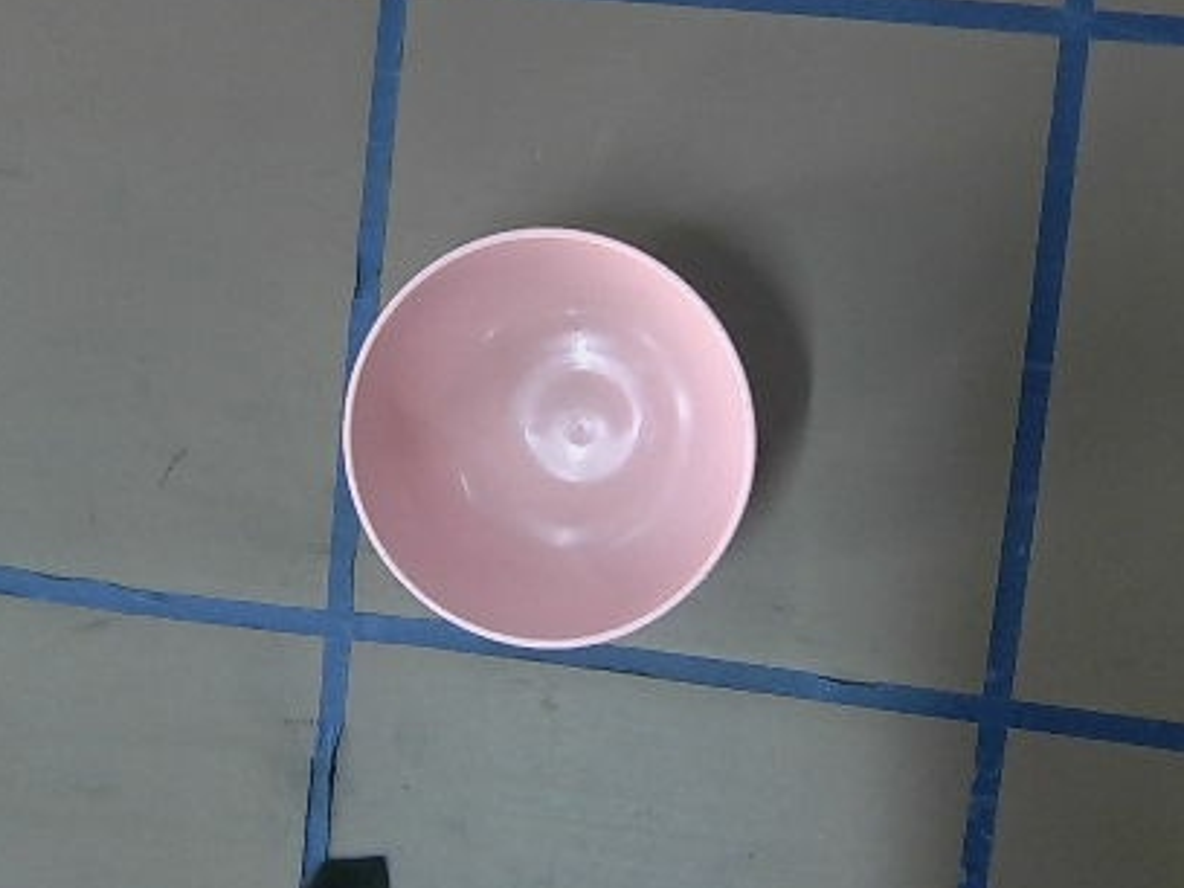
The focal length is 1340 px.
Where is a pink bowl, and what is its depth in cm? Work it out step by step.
Position in the image: (547, 404)
Edges: (402, 290), (696, 584)
Apparent size = sqrt((696 - 402)**2 + (584 - 290)**2) = 416 px
True size ~ 13.3 cm
Depth = focal length * true size / apparent size = 1340 * 13.3 / 416 = 42.8 cm
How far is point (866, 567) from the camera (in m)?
0.470
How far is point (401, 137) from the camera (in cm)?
48.3
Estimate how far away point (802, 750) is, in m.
0.476
